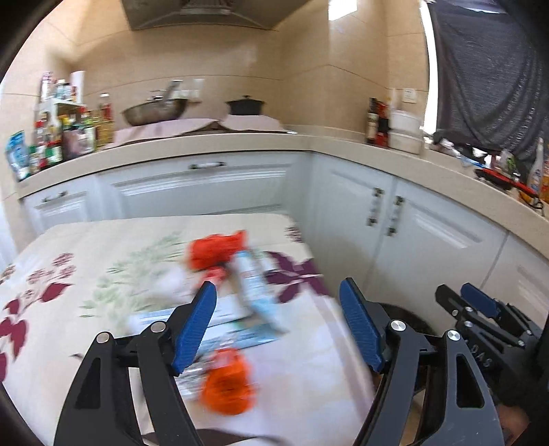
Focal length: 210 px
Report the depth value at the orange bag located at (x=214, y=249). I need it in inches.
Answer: 11.4 inches.
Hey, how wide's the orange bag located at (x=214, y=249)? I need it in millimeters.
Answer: 43 millimeters.
